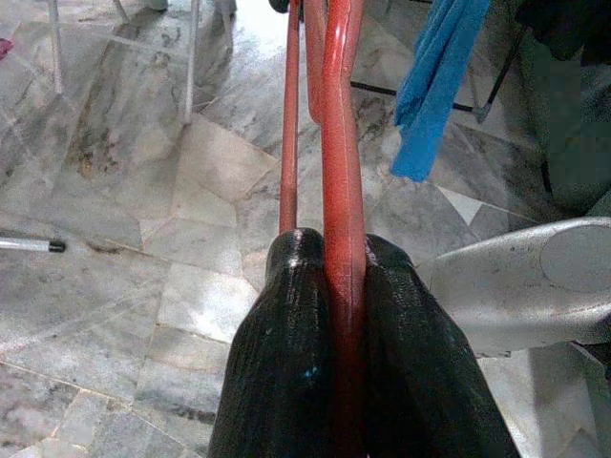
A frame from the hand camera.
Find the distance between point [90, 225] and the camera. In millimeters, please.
955 mm.

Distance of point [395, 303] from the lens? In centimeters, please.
6.4 cm.

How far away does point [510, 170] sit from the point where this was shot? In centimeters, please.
123.1 cm.

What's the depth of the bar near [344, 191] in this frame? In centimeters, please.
8.2 cm.

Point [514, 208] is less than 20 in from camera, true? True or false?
False.

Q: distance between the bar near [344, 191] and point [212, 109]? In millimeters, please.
1240 mm.

